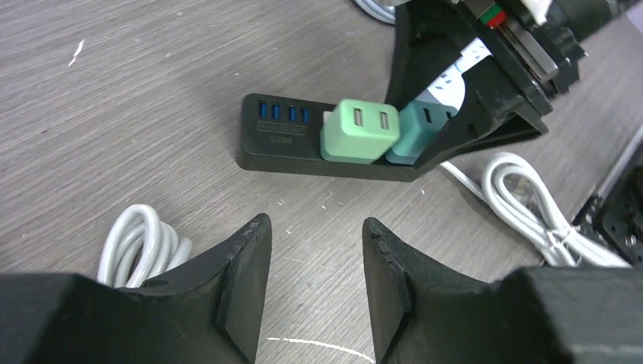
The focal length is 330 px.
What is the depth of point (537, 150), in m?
0.35
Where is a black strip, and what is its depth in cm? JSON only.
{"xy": [288, 152], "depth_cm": 22.9}
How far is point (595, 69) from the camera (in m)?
0.43
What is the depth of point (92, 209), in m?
0.21
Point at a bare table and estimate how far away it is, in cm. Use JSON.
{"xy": [113, 91], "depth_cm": 23.7}
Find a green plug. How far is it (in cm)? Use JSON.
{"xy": [361, 133], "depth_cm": 19.9}
